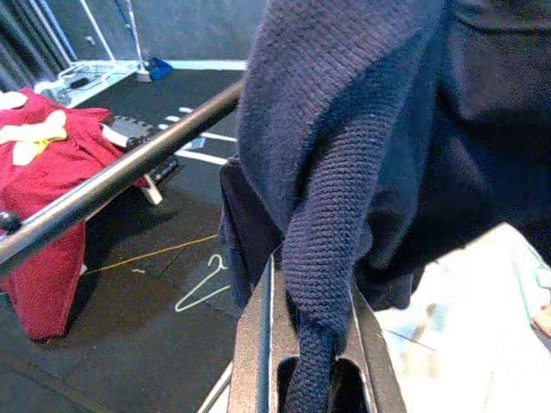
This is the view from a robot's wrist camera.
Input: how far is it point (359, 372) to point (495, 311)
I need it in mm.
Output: 1203
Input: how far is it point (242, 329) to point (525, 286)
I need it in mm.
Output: 1294
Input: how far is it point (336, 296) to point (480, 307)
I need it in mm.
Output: 1199
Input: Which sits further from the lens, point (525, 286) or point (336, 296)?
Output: point (525, 286)
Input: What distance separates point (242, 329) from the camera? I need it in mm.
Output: 70
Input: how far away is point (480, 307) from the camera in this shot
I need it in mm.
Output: 1062
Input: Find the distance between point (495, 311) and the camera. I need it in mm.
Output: 1045
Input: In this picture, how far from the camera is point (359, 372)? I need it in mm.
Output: 64
